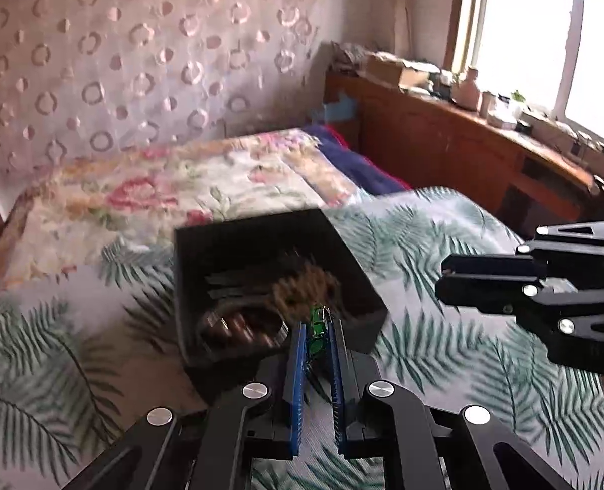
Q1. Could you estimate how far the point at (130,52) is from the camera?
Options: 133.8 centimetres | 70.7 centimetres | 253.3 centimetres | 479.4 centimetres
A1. 133.8 centimetres

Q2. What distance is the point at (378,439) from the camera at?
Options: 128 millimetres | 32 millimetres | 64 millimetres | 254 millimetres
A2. 64 millimetres

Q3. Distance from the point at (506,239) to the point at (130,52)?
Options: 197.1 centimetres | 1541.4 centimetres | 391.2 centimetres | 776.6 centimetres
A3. 197.1 centimetres

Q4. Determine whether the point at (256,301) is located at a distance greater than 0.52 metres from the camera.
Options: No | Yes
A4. No

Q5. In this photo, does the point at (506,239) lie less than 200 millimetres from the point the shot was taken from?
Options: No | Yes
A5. No

